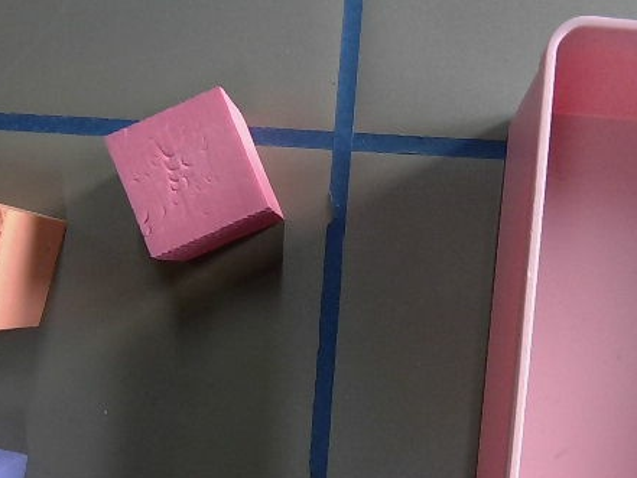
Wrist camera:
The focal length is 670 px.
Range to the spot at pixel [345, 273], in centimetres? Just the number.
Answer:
36.1
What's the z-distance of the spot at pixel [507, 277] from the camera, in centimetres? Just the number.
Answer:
30.5
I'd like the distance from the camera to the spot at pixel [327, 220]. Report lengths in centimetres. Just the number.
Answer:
36.3
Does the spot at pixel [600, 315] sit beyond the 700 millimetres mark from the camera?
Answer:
nope
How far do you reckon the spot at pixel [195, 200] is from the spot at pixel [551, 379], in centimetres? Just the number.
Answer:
20.4
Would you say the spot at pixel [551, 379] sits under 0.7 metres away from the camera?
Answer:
yep
